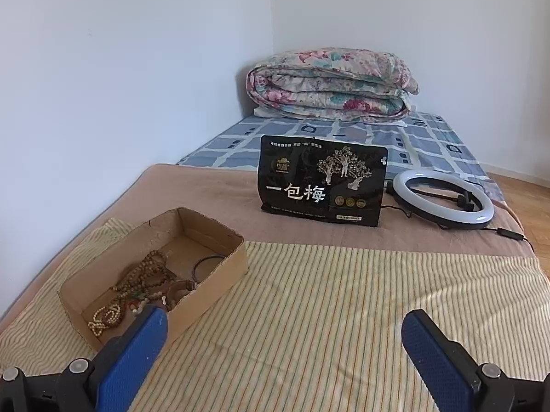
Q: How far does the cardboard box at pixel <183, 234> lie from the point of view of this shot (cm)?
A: About 49.3 cm.
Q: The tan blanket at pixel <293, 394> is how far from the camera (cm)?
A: About 26.9 cm.
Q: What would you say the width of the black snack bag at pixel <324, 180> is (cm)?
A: About 14.6 cm.
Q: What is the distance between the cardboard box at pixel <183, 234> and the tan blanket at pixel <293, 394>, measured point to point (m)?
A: About 0.339 m.
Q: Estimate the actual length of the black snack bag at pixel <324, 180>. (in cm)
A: About 23.2 cm.
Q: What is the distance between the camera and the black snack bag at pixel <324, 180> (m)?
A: About 0.505 m.
